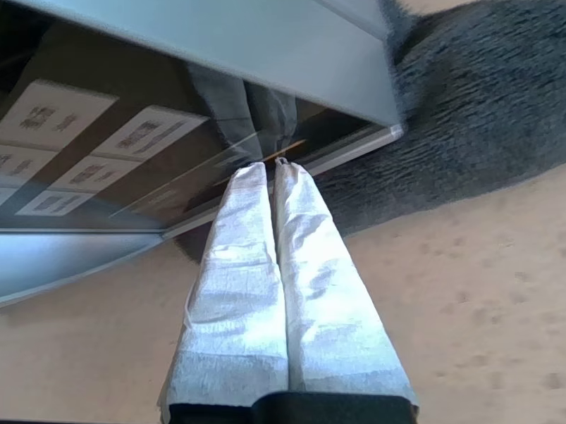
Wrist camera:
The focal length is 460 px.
Which has more distance from the camera: point (35,330) or point (110,314)? point (35,330)
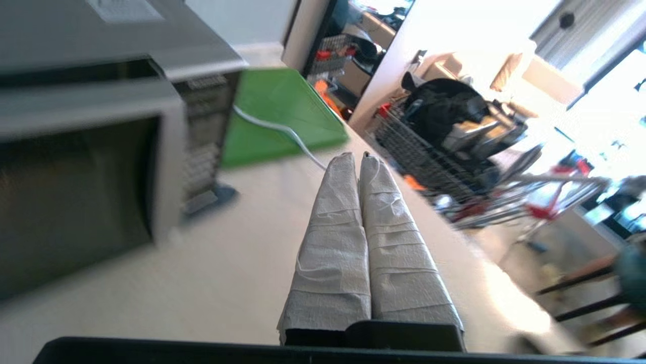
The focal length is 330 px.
Which has more distance from the camera: the microwave at pixel (91,167) or point (302,148)? point (302,148)
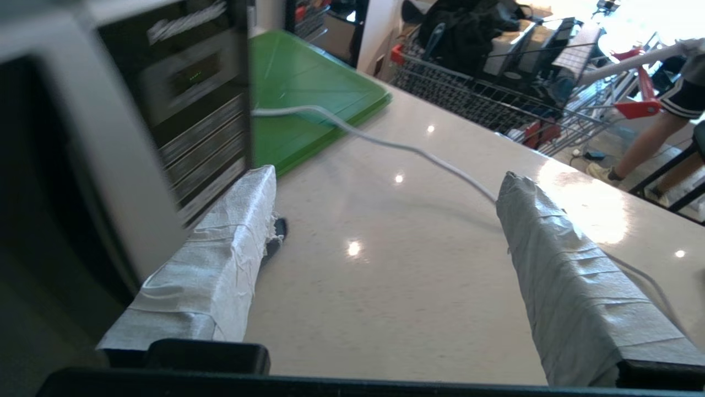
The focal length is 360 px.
Which has more distance from the camera: point (118,138) or the green board at pixel (298,93)? green board at pixel (298,93)
